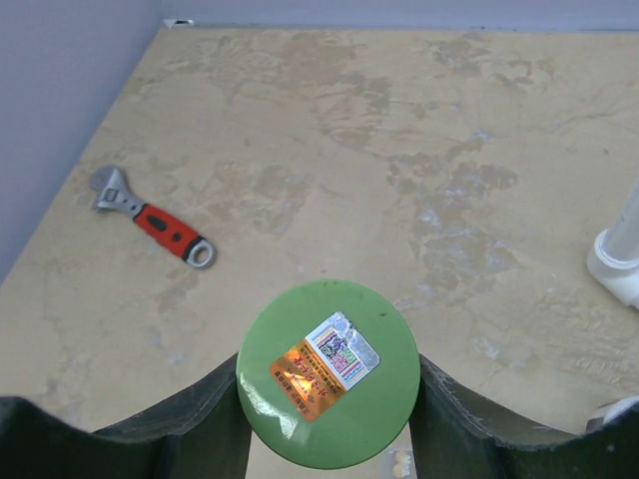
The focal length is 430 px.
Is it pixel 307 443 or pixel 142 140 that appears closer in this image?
pixel 307 443

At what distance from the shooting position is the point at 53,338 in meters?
0.53

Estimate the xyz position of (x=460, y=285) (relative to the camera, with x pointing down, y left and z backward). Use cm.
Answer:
(4.1, -12.6, -37.9)

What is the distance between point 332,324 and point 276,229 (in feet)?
1.18

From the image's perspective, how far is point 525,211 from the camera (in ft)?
1.26

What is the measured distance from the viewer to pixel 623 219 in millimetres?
260

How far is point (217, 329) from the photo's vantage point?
452 mm

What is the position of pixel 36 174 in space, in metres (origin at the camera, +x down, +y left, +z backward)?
(-0.093, 0.403, -0.633)

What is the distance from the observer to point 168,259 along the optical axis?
51.5 centimetres

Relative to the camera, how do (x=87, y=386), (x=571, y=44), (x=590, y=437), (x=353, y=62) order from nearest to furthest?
1. (x=590, y=437)
2. (x=571, y=44)
3. (x=87, y=386)
4. (x=353, y=62)

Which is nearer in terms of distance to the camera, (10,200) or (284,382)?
(284,382)

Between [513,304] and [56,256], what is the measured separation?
564mm

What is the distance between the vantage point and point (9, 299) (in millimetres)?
587

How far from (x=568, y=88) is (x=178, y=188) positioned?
0.46m

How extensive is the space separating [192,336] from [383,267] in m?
0.21

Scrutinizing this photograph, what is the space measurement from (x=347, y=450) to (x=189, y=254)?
1.362 feet

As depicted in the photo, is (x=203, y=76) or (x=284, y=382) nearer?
(x=284, y=382)

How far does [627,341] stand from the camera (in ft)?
1.04

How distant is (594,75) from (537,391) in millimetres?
312

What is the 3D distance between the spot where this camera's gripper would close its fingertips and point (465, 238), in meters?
0.28

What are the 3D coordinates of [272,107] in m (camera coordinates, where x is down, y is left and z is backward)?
(-0.168, 0.060, -0.557)

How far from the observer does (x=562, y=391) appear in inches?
12.54

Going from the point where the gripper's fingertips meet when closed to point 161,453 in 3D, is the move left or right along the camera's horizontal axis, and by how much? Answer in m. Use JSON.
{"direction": "left", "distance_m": 0.027}

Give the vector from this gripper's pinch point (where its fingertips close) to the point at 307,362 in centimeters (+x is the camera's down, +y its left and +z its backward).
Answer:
(-0.4, 0.8, 2.8)

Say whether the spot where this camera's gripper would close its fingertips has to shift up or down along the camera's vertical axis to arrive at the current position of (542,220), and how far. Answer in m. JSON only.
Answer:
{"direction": "up", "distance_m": 0.055}

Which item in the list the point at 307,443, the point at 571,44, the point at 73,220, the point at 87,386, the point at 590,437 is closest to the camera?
the point at 590,437

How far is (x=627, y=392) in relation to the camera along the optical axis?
30.3 cm
